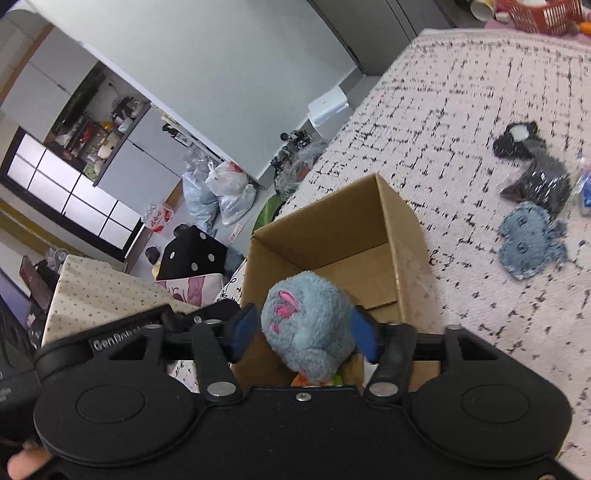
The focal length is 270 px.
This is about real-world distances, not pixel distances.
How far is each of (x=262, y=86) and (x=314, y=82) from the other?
0.29 metres

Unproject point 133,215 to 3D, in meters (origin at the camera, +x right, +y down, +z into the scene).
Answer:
(-1.776, -0.290, 2.477)

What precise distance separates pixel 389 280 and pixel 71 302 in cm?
60.3

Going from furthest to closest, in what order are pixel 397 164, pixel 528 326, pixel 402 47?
pixel 402 47 → pixel 397 164 → pixel 528 326

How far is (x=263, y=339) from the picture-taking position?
0.24m

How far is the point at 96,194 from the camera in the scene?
215.5 cm

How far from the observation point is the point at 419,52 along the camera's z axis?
383mm

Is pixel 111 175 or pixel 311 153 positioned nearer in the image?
pixel 311 153

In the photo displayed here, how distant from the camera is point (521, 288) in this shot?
17.1 centimetres

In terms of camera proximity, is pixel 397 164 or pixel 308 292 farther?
pixel 397 164

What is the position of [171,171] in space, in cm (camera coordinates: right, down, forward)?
(-112.8, -61.6, 212.3)

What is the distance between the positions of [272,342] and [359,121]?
0.34 m

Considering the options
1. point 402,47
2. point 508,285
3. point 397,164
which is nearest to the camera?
point 508,285

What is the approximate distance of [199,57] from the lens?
932 mm

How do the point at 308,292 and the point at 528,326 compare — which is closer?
the point at 528,326

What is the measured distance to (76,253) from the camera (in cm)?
211.6

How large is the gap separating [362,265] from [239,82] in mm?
1148

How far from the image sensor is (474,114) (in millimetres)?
268

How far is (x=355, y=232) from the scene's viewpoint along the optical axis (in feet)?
0.88

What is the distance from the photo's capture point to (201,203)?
56.76 inches

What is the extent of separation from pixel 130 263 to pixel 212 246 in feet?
6.04

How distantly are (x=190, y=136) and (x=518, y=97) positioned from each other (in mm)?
1433

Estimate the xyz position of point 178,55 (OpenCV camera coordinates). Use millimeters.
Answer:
(-531, -802, 882)
